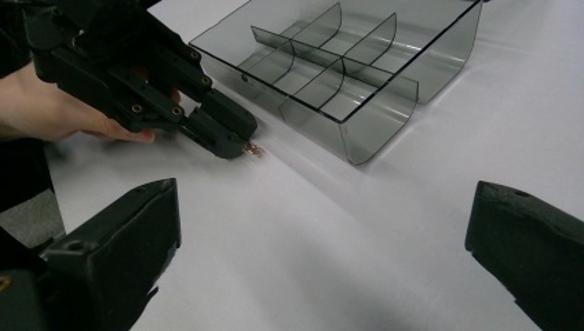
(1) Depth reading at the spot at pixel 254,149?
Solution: 216 millimeters
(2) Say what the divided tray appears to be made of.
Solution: The tray appears to be made of clear, grey-tinted plastic.
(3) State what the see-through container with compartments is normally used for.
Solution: It is normally used for storing and sorting small items.
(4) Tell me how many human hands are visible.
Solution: One human hand is visible.
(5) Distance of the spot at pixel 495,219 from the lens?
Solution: 75 millimeters
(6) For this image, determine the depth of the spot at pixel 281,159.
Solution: 204 millimeters
